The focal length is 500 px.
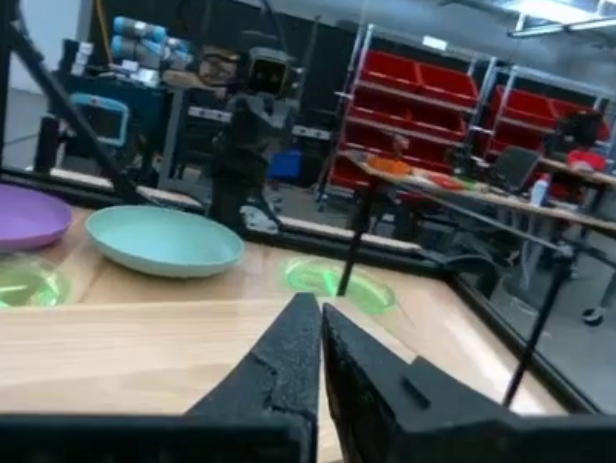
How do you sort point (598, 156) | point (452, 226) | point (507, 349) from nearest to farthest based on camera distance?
point (507, 349) < point (452, 226) < point (598, 156)

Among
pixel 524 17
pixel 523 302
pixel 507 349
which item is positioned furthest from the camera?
pixel 524 17

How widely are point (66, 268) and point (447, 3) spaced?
460.2 centimetres

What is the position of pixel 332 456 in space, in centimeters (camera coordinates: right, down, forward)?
(1.4, 13.2, 29.6)

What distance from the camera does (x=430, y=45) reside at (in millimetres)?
4114

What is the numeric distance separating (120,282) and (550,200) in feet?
11.53

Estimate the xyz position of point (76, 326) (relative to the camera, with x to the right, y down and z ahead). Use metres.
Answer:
(-0.161, 0.066, 0.334)

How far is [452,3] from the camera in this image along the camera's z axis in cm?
439.1

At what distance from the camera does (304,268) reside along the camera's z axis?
690 mm

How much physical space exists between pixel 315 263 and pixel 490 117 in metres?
3.89

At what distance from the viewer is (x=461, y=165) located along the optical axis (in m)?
3.56

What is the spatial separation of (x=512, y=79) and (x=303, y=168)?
189.9 cm

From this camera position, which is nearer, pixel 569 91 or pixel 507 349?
pixel 507 349

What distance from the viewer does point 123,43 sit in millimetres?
2312

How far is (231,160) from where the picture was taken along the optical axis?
70.3 cm

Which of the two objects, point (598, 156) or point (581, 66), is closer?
point (598, 156)

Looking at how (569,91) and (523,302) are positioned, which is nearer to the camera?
(523,302)

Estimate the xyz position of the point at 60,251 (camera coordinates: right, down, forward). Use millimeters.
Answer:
(-276, 22, 534)

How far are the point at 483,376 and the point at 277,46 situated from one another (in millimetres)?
438

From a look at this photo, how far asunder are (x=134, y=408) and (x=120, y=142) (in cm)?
225.2

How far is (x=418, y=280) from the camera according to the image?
0.77 metres

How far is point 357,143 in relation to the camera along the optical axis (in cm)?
392.2

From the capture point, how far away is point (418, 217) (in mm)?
2802
